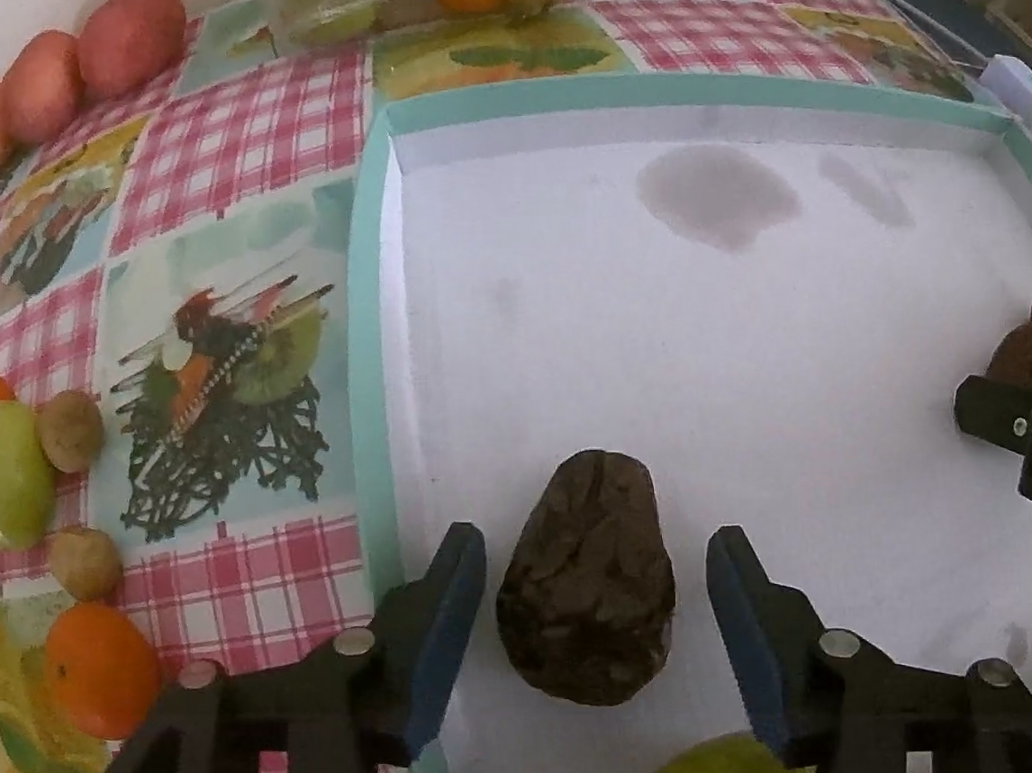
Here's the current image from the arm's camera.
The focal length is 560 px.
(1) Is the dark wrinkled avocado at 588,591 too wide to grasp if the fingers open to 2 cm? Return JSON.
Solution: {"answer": true}
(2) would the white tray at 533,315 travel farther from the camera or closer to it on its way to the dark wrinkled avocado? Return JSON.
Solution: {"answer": "closer"}
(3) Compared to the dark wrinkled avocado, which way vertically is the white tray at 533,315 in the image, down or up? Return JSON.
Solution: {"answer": "up"}
